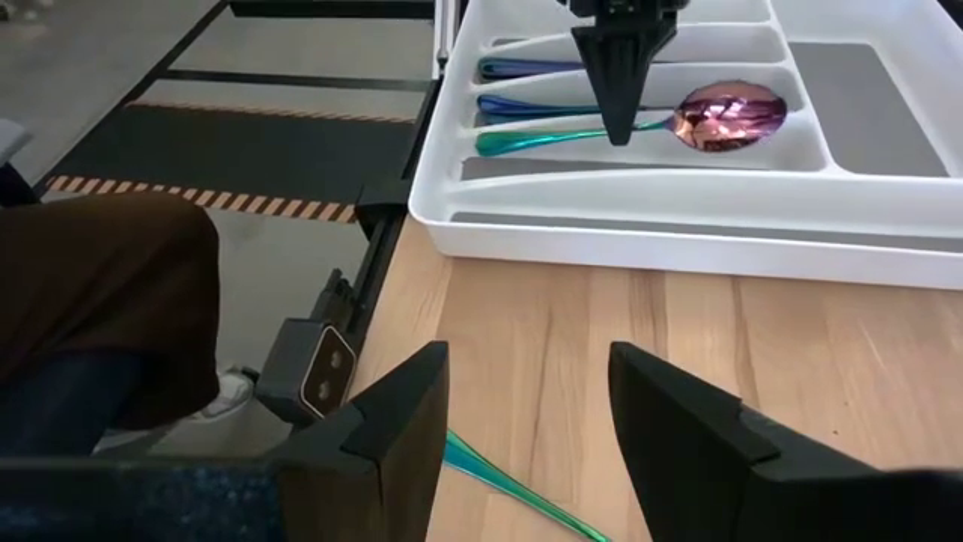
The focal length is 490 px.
If every pixel's x is replaced by image width minus x, does the teal handle at column 512, row 482 then sit to the right or left of the spoon at column 735, row 116?
(A) left
(B) right
(B)
If a caption for this image read 'the teal handle at column 512, row 482 is on the right, the spoon at column 735, row 116 is on the left', would the caption contain an error?
(A) no
(B) yes
(B)
